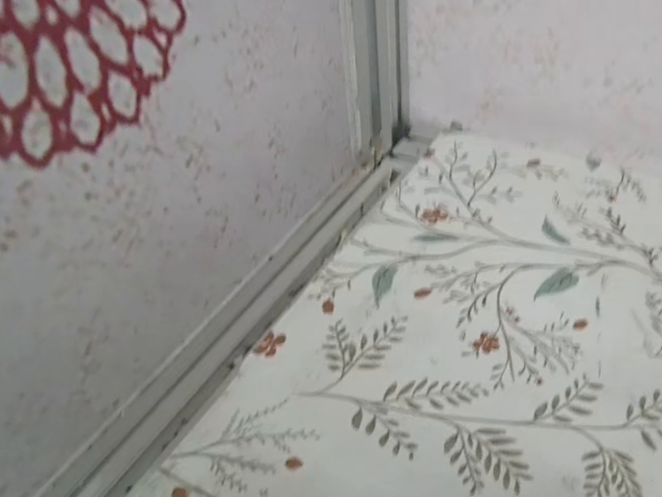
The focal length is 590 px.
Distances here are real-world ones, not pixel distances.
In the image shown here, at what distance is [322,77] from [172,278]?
0.579ft

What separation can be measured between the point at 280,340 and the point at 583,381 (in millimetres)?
148

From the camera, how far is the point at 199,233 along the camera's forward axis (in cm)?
36.9

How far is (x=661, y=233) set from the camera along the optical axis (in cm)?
33.2

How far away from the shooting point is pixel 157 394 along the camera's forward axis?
0.343 metres

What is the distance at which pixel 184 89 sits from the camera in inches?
13.39

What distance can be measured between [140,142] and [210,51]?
6.5 centimetres

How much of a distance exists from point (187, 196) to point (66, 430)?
128mm

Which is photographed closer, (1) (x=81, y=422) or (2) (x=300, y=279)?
(1) (x=81, y=422)

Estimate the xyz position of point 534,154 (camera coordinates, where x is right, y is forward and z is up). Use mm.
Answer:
(146, 415, 63)

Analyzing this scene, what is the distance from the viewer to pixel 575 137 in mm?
436

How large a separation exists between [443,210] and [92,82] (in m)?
0.193

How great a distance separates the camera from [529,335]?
0.282m

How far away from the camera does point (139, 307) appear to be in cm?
34.1

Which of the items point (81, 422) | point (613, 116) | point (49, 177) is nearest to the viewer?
point (49, 177)

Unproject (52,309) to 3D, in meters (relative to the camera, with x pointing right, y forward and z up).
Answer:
(-0.122, 0.299, -0.028)

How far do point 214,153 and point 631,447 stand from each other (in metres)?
0.268

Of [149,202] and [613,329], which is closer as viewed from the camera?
[613,329]

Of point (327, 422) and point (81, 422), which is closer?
point (327, 422)

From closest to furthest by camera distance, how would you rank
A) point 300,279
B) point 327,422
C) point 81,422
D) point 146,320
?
point 327,422, point 81,422, point 146,320, point 300,279

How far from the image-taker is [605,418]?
23.8cm

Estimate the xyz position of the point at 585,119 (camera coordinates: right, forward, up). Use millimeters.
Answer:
(190, 427, 90)

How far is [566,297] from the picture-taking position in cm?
30.0
